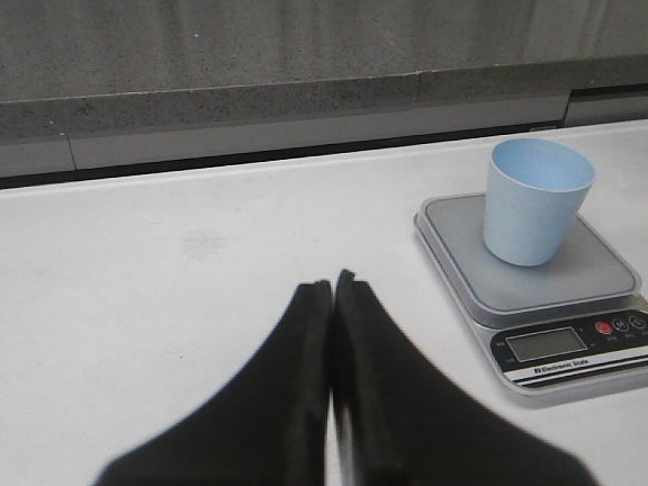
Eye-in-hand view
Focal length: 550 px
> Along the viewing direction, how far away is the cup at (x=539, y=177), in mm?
451
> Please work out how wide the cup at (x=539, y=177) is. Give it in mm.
68
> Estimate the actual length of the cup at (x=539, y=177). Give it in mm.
102
